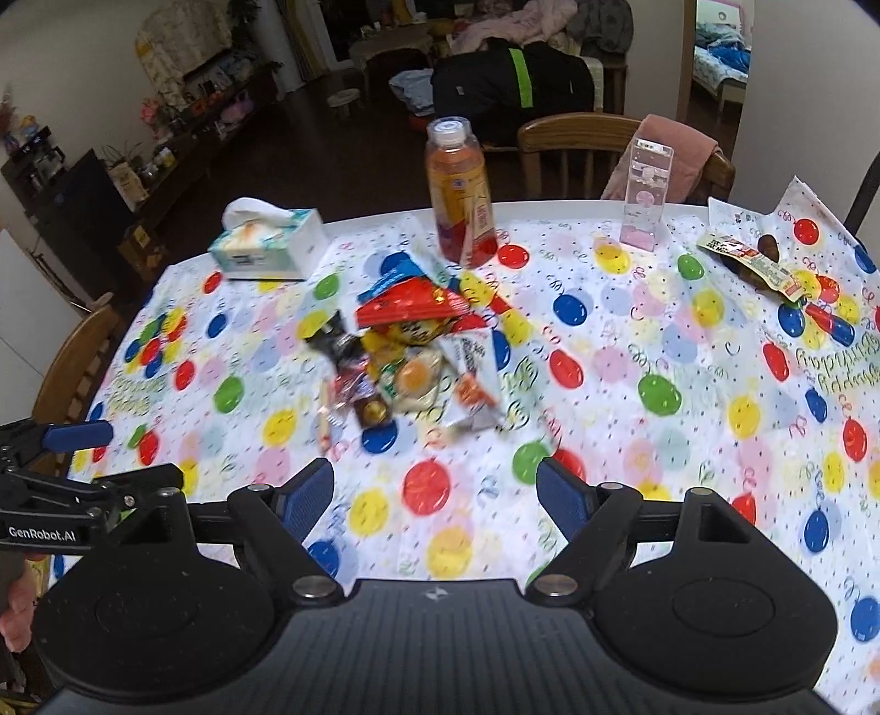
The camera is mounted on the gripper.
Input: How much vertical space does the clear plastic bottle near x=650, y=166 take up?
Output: about 5.4 in
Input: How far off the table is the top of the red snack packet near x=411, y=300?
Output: about 3.2 in
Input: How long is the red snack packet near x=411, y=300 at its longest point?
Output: about 3.7 in
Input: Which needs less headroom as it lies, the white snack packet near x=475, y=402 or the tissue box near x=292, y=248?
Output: the white snack packet
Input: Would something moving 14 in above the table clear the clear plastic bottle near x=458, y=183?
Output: yes
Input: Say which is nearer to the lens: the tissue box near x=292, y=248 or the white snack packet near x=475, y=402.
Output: the white snack packet
